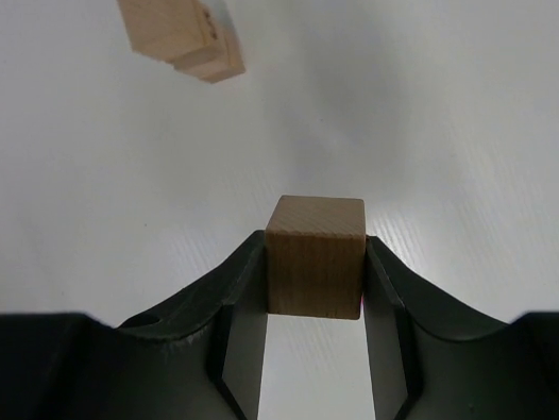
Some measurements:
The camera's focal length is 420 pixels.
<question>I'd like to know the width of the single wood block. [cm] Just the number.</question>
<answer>2.9</answer>
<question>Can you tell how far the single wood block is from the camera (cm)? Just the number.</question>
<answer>12.7</answer>
